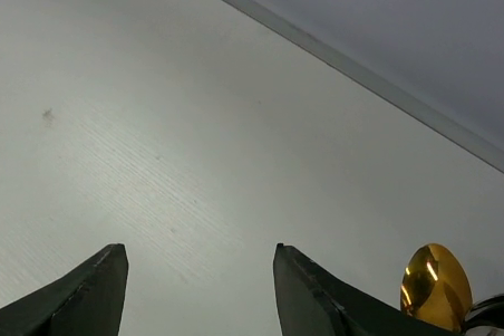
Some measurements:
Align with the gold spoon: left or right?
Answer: right
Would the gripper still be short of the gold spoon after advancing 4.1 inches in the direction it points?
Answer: no
